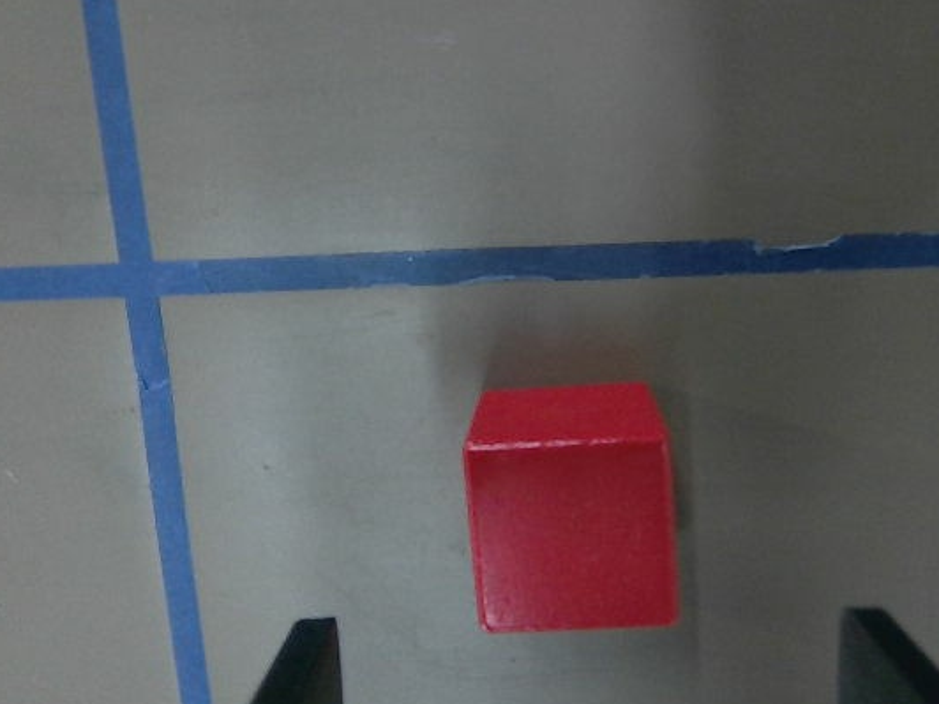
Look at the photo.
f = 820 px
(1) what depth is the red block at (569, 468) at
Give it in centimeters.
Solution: That's 18.7 cm.
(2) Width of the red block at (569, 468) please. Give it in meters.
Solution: Around 0.047 m, I'd say.
